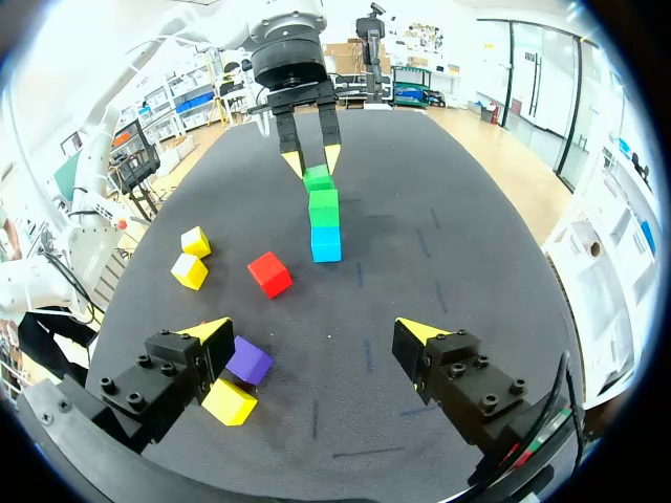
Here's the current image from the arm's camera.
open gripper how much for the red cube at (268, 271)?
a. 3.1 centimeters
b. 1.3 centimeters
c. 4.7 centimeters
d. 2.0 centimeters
a
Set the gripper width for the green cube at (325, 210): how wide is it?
2.8 centimeters
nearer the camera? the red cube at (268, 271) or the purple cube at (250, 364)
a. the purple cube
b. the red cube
a
